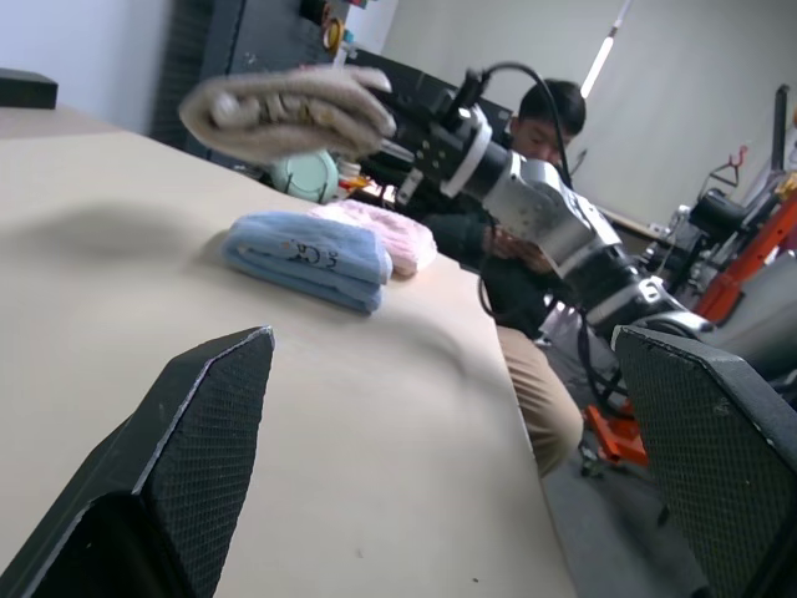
The light blue towel at (x=336, y=262) length? I need it in centimeters. Roughly is fine.
around 16 cm
depth check: the light blue towel at (x=336, y=262) vs the pink towel at (x=407, y=239), which is farther
the pink towel
